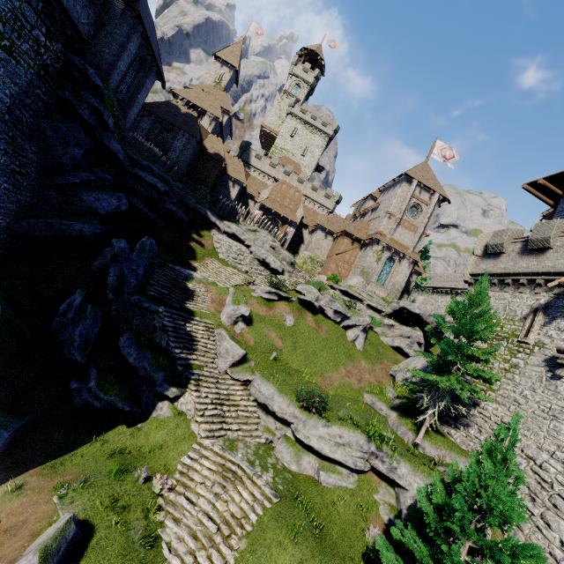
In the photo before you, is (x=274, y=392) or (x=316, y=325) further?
(x=316, y=325)

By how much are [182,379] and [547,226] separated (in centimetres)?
2340

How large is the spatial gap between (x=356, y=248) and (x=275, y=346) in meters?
21.8

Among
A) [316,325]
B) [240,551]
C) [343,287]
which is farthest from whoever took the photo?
[343,287]

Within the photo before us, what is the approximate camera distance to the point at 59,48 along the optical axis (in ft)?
50.0

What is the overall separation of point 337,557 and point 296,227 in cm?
3692

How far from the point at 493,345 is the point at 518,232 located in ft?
27.8

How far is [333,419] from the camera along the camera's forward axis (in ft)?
47.8

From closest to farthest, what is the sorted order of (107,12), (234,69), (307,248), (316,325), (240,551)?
(240,551)
(107,12)
(316,325)
(307,248)
(234,69)

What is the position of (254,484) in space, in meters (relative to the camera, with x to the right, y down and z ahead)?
(-1.14, 8.33, 11.62)

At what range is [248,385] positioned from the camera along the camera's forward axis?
17156 millimetres

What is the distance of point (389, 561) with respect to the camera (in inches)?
319

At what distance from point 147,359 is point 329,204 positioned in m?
47.6

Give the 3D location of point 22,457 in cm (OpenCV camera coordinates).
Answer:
(-1034, 700, 1123)

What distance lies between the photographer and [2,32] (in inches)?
490

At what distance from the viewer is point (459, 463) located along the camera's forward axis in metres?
14.8

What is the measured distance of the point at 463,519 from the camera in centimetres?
738

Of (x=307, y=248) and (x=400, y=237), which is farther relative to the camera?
(x=307, y=248)

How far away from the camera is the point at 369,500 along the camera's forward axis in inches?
488

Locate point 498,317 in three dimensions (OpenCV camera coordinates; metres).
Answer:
(14.31, 2.36, 18.66)

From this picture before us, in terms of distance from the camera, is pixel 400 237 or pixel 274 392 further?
pixel 400 237

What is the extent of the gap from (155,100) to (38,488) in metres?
90.1

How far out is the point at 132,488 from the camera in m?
10.4
